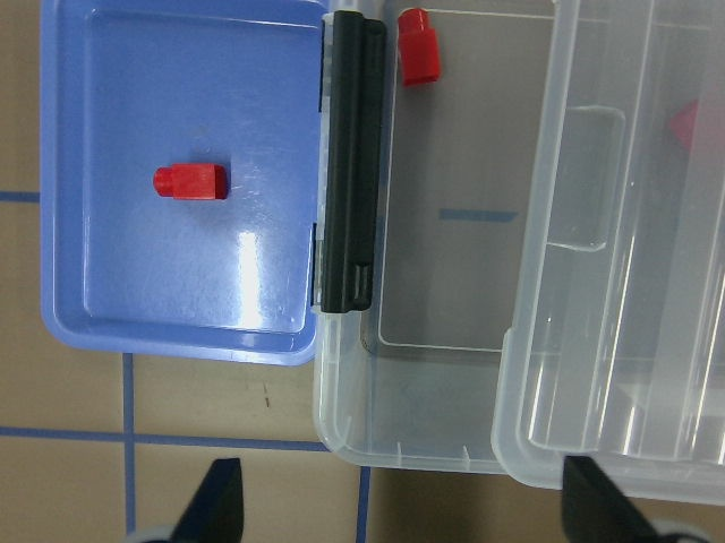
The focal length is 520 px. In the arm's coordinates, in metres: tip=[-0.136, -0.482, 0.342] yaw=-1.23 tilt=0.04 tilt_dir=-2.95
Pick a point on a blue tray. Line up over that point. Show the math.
Blue tray: at (154, 84)
Where the gripper would land: (380, 282)
Offset right in the image ≈ -0.205 m
Offset up in the image ≈ 0.184 m
Image right, in the arm's axes = (cos(yaw), sin(yaw)) = (cos(-1.23), sin(-1.23)) = (0.334, -0.942)
Image up, in the arm's axes = (-sin(yaw), cos(yaw)) = (0.942, 0.334)
Move = offset right * image right + offset up * image up = -0.205 * (0.334, -0.942) + 0.184 * (0.942, 0.334) = (0.105, 0.255) m
Goal = tip + move = (-0.136, -0.482) + (0.105, 0.255) = (-0.031, -0.227) m
Distance to move = sqrt(0.105^2 + 0.255^2) = 0.276 m
Lined up before the move (within 0.02 m)? 0.276 >= 0.02, so no
